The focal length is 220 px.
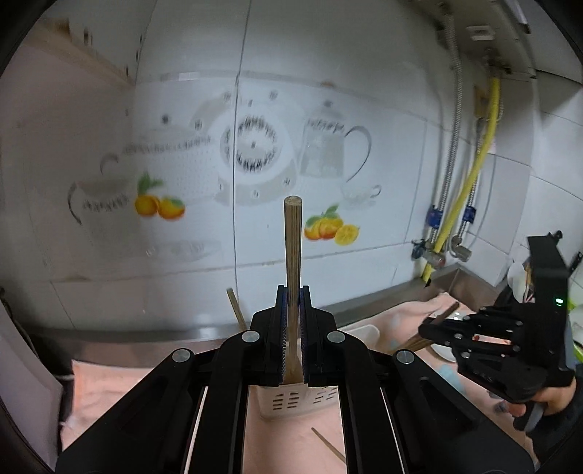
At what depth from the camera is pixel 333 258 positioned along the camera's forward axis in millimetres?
360

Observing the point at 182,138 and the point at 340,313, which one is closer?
the point at 182,138

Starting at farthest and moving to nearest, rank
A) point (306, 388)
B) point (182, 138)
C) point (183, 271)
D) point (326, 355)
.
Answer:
point (183, 271) → point (306, 388) → point (182, 138) → point (326, 355)

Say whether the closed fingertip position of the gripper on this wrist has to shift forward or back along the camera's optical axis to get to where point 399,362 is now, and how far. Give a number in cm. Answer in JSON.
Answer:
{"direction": "back", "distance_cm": 7.0}

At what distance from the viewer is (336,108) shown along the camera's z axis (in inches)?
10.23

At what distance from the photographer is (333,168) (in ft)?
0.967

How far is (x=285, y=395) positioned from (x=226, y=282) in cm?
17.6

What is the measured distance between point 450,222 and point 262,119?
447 millimetres

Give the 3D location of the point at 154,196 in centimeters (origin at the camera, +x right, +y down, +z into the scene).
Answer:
(-16.3, -4.5, 22.3)

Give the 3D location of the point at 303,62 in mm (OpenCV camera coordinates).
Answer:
(12, -215, 218)

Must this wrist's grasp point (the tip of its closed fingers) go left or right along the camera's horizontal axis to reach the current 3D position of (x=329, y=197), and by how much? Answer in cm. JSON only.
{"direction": "right", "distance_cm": 5.0}

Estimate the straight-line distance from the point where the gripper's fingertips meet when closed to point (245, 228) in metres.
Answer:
0.172

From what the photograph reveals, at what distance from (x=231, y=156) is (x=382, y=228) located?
0.908 feet

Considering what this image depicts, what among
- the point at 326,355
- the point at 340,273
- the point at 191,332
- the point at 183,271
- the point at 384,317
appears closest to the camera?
the point at 326,355

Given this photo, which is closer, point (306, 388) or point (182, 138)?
point (182, 138)

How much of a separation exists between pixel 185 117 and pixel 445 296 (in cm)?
69.1

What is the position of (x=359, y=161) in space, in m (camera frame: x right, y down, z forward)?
(0.095, -0.108, 0.304)

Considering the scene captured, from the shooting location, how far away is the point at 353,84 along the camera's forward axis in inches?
9.89

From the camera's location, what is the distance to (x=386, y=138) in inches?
12.01

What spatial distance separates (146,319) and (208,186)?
23.2cm

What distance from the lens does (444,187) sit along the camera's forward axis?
354 mm

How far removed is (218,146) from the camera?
0.756ft

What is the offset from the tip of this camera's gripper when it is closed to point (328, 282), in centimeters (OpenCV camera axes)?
(6.0, 4.7, 25.0)

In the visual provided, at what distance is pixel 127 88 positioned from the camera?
0.511 feet

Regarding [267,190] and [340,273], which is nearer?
[267,190]

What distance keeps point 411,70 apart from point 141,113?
408 millimetres

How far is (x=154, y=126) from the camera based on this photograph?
0.191 metres
